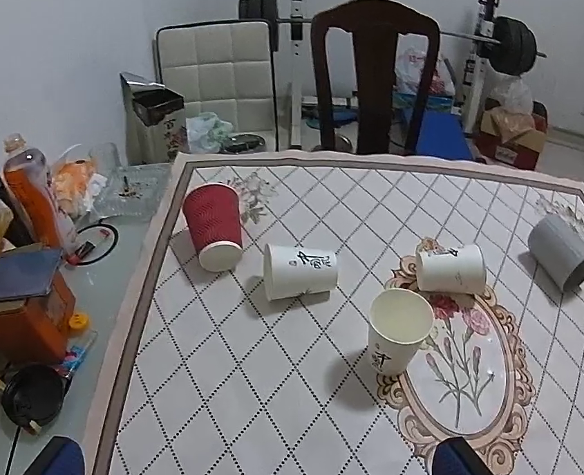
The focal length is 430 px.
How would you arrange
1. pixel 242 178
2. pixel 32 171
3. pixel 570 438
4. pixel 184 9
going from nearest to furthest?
pixel 570 438 → pixel 32 171 → pixel 242 178 → pixel 184 9

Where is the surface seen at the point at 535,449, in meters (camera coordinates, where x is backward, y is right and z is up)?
(-0.400, 0.299, -0.235)

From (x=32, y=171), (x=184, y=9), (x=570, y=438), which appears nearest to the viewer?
(x=570, y=438)

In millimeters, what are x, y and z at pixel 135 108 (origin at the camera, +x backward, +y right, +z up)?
(-1157, -445, 394)

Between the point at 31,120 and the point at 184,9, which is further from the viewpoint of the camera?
the point at 184,9

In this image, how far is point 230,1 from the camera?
208.6 cm

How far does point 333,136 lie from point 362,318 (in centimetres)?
99.7

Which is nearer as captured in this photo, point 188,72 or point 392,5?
point 392,5

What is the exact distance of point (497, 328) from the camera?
53.0cm

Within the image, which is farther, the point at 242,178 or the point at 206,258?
the point at 242,178

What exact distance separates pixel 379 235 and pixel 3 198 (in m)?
0.581

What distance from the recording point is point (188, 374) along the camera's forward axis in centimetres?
48.1

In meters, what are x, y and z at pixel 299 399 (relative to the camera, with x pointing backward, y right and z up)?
(-0.459, 0.010, -0.183)

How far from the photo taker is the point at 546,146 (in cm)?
248.1

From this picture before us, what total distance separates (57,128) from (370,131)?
0.984 meters

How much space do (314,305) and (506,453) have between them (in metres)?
0.312

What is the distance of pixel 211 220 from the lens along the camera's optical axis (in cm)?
58.4

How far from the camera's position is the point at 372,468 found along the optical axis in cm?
39.6

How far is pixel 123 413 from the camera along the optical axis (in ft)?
1.437

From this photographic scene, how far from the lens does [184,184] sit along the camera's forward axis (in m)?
0.766

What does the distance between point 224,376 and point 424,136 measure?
1.680 m

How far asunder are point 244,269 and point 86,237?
0.977 ft

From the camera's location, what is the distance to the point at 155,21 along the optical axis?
1.362 m
